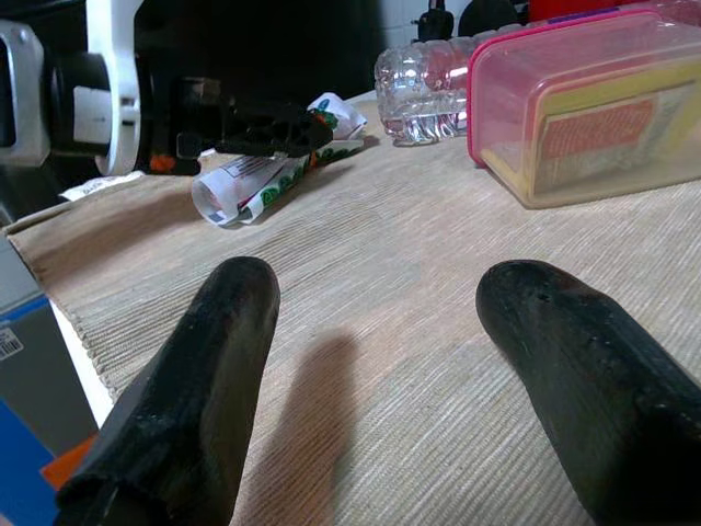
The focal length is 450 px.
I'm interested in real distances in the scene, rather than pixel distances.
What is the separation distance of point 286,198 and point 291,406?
0.486 feet

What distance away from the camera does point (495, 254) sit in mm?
157

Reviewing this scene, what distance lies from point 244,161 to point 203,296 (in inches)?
6.87

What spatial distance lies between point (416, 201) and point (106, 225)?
179 mm

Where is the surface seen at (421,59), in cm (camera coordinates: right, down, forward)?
(4.2, -11.9, 26.5)

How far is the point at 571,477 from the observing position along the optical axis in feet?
0.25

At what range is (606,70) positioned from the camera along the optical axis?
6.27 inches

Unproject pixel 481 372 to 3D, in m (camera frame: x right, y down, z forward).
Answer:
(0.032, 0.027, 0.107)

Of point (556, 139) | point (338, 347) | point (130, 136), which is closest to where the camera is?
point (338, 347)

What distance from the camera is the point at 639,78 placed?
6.22 inches

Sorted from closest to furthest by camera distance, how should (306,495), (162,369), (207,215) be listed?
(162,369) < (306,495) < (207,215)

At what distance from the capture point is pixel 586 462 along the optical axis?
0.07 m

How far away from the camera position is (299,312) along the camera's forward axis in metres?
0.15

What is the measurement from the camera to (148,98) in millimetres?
198

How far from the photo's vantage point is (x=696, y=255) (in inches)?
5.31

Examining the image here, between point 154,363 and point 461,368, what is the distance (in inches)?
2.86

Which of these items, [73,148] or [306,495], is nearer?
[306,495]

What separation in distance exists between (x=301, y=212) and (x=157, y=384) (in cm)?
16.5

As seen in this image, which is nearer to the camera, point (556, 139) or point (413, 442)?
point (413, 442)

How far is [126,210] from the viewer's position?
27.4 cm

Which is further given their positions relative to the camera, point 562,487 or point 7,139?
point 7,139

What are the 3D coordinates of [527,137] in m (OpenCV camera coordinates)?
(0.068, -0.047, 0.171)

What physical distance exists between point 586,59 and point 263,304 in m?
0.16
